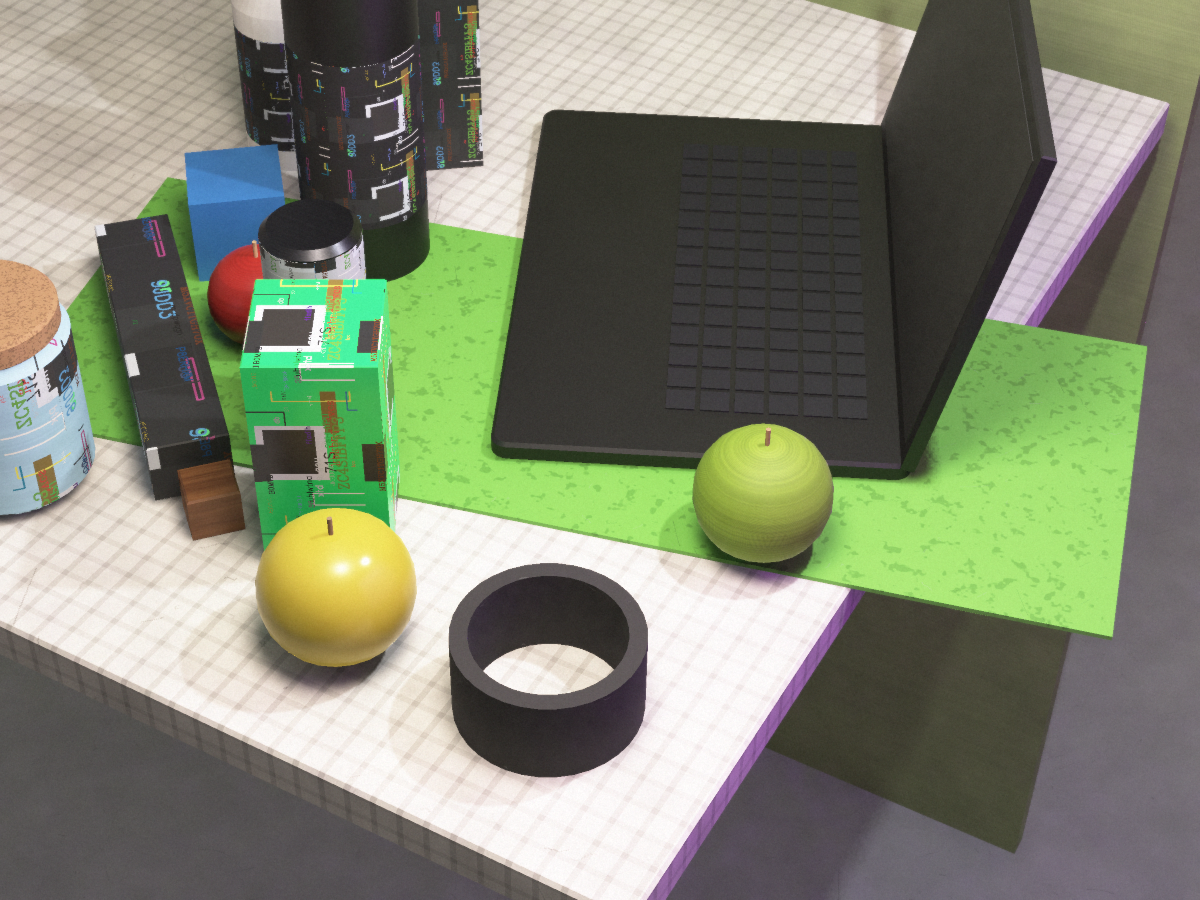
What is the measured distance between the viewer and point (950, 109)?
1.172m

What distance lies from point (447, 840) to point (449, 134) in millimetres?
536

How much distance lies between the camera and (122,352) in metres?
1.154

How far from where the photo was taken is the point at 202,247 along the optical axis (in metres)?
1.225

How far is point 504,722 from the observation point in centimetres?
94.5

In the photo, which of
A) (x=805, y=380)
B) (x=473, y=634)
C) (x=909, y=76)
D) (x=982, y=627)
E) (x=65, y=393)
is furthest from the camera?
(x=982, y=627)

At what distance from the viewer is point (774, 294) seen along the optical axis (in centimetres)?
121.7

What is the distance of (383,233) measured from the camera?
121.9cm

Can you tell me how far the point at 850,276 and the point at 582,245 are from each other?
16.3cm

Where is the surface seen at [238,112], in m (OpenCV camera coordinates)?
(-0.242, -0.226, 1.385)

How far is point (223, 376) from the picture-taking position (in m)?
1.175

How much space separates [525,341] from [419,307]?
8.0cm

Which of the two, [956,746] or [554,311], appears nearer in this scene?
[554,311]

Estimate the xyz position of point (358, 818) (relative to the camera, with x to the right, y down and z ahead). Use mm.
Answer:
(-113, 173, 970)

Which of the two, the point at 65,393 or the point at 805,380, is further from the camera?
the point at 805,380

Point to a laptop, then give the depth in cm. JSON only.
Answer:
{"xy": [776, 263], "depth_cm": 124.0}

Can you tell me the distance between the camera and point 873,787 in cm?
204.2

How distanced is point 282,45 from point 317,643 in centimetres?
45.5
